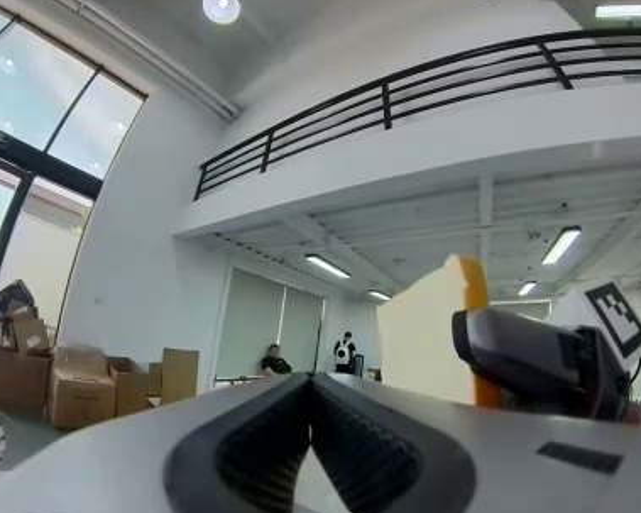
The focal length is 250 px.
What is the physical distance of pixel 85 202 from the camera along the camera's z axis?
2599mm

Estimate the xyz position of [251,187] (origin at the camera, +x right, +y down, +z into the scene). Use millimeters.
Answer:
(-756, -764, 2677)

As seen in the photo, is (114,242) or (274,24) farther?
(274,24)

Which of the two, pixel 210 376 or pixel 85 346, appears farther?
pixel 210 376

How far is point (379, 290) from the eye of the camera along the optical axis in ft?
20.331

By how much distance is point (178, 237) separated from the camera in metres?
3.510

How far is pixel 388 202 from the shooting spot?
262.1cm

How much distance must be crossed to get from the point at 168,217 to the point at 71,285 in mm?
1639

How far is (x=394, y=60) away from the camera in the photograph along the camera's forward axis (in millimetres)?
2532

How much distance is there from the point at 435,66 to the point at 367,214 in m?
1.723

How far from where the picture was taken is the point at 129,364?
2437mm

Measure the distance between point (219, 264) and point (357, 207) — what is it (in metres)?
2.639

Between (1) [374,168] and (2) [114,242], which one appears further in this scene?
(2) [114,242]

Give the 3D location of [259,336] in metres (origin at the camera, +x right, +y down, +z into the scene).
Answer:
(-1.233, 1.640, 5.019)

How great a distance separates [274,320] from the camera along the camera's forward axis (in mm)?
5444

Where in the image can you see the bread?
[430,327]

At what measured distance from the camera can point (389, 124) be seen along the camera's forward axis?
6.888 feet

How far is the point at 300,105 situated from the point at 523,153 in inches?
108.99
